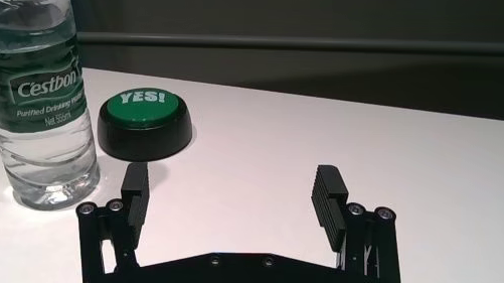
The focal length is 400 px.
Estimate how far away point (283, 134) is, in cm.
35.7
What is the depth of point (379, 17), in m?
0.802
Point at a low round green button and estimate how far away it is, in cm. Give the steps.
Location: (144, 122)
Endpoints: (98, 124), (191, 124)
Apparent size = 191 − 98 = 93 px
Physical size ≈ 7.8 cm
Depth = focal length × physical size ÷ apparent size = 400 × 7.8 ÷ 93 = 33.5 cm
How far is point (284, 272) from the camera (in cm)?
10.7
